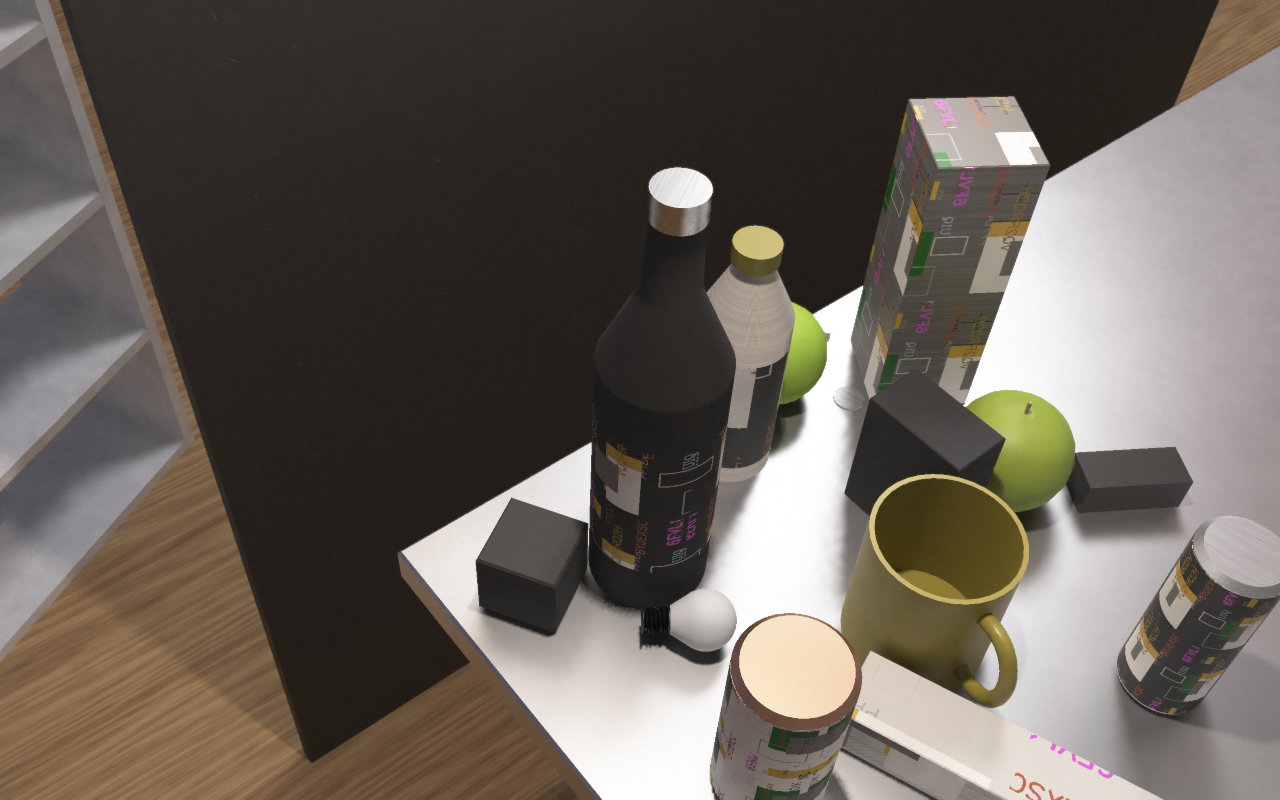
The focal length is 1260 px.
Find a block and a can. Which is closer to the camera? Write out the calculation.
Block: at (532, 564), depth: about 74.4 cm
Can: at (784, 710), depth: about 61.0 cm
Compare the depths: 61.0 < 74.4
Answer: can
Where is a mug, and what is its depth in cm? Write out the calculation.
Location: (946, 560)
Endpoints: (920, 675), (978, 485)
Apparent size = sqrt((978 - 920)^2 + (675 - 485)^2) = 199 px
True size: about 11.6 cm
Distance from the camera = focal length * true size / apparent size = 1260 * 11.6 / 199 = 73.4 cm
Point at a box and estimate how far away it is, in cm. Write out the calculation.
Location: (946, 240)
Endpoints: (876, 232), (1013, 265)
Apparent size = sqrt((1013 - 876)^2 + (265 - 232)^2) = 141 px
True size: about 9.5 cm
Distance from the camera = focal length * true size / apparent size = 1260 * 9.5 / 141 = 84.9 cm
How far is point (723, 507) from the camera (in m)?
0.84
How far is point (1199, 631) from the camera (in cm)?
69.1
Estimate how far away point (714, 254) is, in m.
1.47
